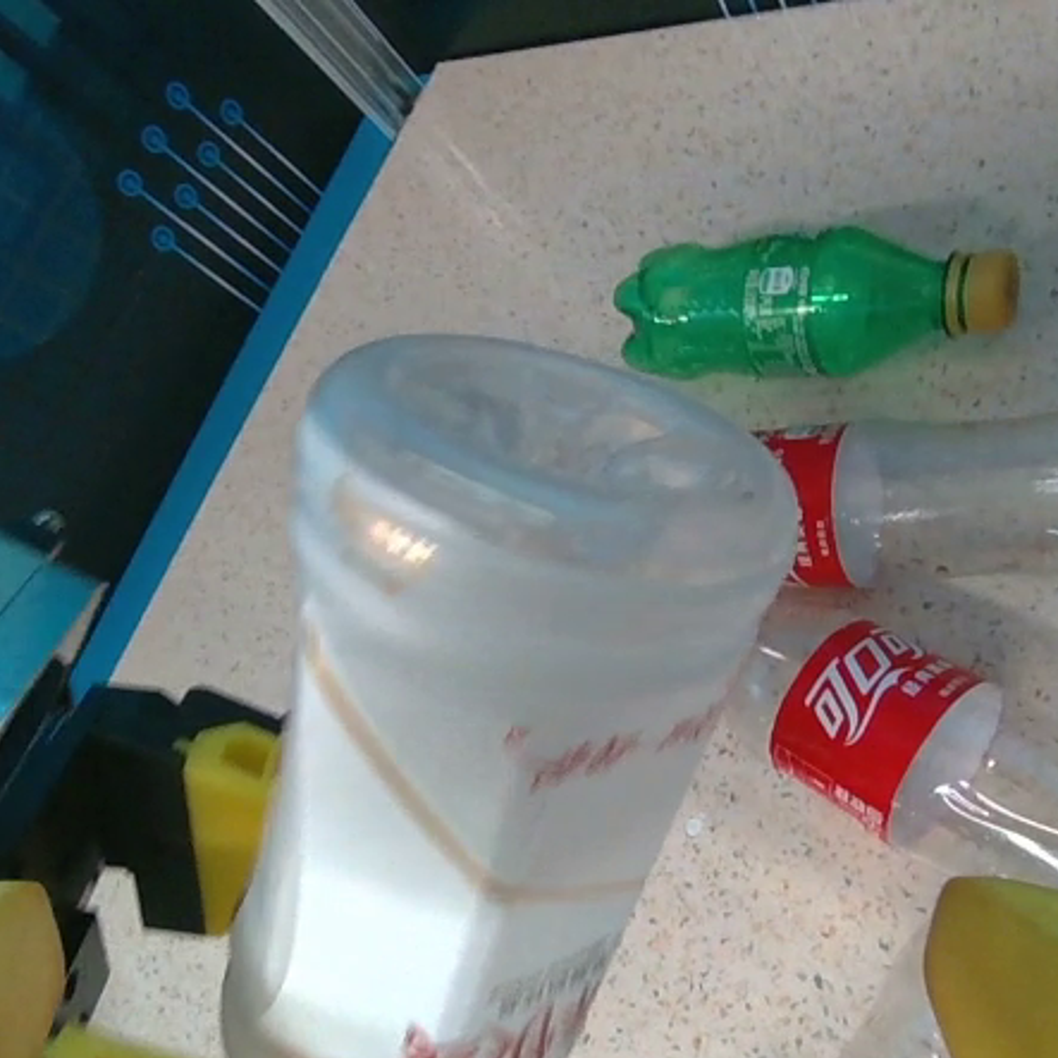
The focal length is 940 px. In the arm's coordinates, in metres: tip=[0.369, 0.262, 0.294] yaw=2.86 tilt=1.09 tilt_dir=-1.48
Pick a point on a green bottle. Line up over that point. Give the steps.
Green bottle: pixel (796, 306)
Where the gripper would land: (999, 1045)
Offset right in the image ≈ 0.003 m
Offset up in the image ≈ 0.260 m
Image right, in the arm's axes = (cos(yaw), sin(yaw)) = (cos(2.86), sin(2.86)) = (-0.961, 0.278)
Image up, in the arm's axes = (-sin(yaw), cos(yaw)) = (-0.278, -0.961)
Move = offset right × image right + offset up × image up = 0.003 × (-0.961, 0.278) + 0.260 × (-0.278, -0.961) = (-0.075, -0.249) m
New position = tip + move = (0.369, 0.262) + (-0.075, -0.249) = (0.294, 0.013) m
Distance to move = √((-0.075)² + (-0.249)²) = 0.260 m
Already lined up (within 0.02 m)? 0.260 ≥ 0.02, so no
